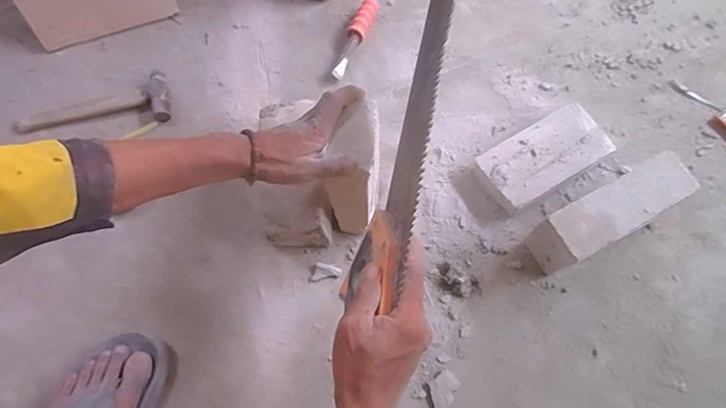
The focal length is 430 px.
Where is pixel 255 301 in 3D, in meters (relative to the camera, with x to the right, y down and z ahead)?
(-0.148, 0.135, 0.595)

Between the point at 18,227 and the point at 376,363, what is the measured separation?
0.279m

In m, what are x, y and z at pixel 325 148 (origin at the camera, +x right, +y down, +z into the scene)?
(-0.039, -0.060, 0.462)

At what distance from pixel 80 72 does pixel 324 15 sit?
457 mm

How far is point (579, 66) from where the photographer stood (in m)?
0.751

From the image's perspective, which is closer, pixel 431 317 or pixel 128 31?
pixel 431 317

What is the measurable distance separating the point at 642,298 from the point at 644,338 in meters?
0.057

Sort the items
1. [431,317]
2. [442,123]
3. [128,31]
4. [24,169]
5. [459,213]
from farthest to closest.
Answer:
[128,31]
[442,123]
[459,213]
[431,317]
[24,169]

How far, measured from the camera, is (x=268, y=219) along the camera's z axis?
0.558m

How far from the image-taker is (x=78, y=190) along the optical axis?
332 mm

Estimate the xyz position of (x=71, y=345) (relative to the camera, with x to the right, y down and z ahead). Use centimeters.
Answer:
(-39.3, 19.2, 58.6)

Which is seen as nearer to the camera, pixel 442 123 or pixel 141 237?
pixel 141 237

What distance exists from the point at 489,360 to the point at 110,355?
484 mm

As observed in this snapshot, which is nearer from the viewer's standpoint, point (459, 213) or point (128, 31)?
point (459, 213)

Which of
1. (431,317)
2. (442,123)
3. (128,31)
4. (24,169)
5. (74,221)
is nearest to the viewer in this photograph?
(24,169)

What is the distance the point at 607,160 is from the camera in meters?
0.662

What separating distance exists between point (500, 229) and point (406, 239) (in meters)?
0.302

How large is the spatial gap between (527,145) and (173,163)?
0.491 metres

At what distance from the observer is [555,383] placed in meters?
0.533

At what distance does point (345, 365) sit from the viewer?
341 mm

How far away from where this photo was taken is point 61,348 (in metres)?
0.585

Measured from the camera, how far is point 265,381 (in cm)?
55.3

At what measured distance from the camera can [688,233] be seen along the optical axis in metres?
0.605
